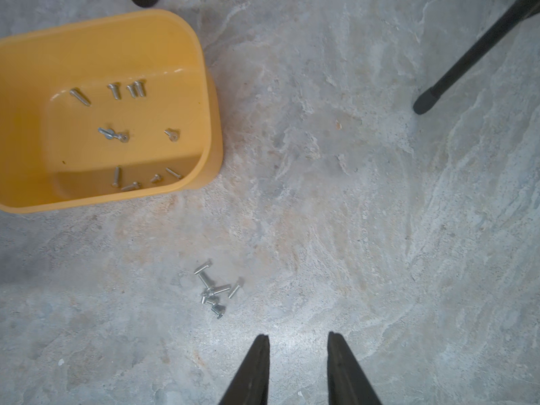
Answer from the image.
[request] To line the hand up with the dozen screws at <112, 134>, how far left or right, and how far up or down (millimetres)?
[reply] left by 236; up by 44
[request] What advance is still needed to bring the fingertips level with the dozen screws at <112, 134> (millimetres)?
[reply] 231
